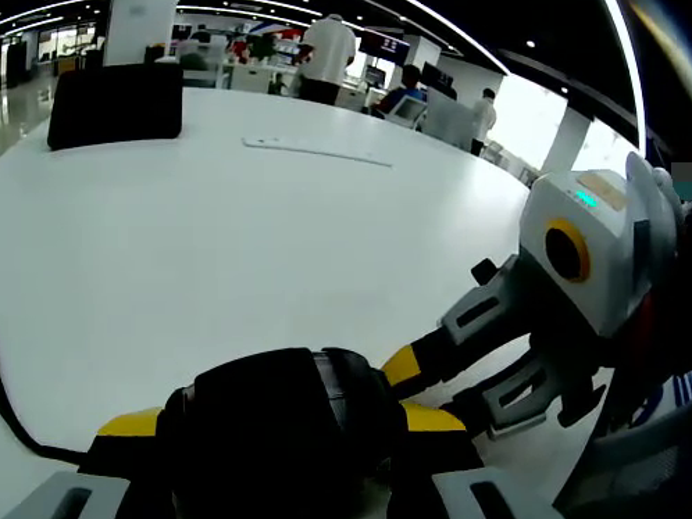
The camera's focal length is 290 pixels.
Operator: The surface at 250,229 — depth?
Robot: Close to 10.0 inches.
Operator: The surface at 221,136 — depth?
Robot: Close to 16.2 inches.
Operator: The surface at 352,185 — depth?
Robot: Close to 16.0 inches.
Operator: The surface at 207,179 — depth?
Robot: Close to 11.7 inches.
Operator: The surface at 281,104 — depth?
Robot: Close to 28.6 inches.
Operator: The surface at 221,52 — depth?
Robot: Close to 85.4 inches.
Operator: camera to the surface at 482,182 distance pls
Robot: Roughly 32.0 inches from the viewpoint.
